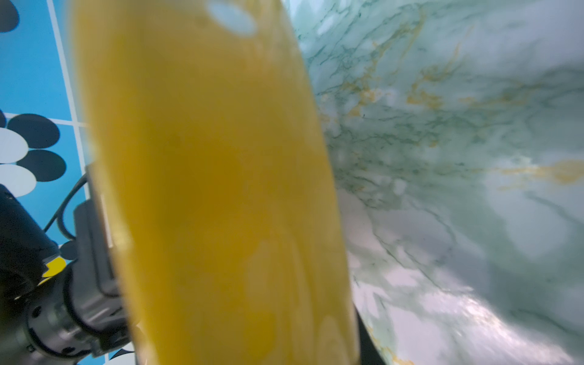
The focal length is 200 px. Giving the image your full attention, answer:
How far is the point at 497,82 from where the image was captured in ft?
0.263

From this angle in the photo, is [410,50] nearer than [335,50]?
Yes

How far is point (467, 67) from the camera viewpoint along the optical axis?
8.7 centimetres

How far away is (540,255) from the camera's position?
0.247 feet

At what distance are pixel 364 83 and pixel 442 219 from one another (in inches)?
3.30

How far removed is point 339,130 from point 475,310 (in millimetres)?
116

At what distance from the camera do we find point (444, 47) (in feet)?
0.303

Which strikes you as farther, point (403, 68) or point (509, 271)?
point (403, 68)

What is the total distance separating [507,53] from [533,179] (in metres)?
0.045

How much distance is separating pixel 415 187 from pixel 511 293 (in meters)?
0.053

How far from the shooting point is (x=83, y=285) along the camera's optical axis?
8.6cm

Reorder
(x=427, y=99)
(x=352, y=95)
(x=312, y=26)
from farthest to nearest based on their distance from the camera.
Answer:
(x=312, y=26) → (x=352, y=95) → (x=427, y=99)

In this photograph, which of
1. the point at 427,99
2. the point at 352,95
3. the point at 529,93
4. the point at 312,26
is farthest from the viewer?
the point at 312,26

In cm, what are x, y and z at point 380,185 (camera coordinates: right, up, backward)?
(4.3, -0.5, -12.4)

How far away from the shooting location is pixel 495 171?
8.3 cm

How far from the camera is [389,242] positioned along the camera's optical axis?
12.3cm

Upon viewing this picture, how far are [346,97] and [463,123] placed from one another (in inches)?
2.76

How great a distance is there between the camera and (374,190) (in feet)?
0.420

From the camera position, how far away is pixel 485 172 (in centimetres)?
8.5

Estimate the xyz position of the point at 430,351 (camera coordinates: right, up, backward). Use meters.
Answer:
(0.066, -0.089, -0.110)

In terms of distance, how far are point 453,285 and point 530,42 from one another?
0.323 ft

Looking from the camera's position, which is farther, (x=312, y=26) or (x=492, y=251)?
(x=312, y=26)

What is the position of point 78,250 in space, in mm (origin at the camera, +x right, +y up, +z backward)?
(-105, -31, -93)
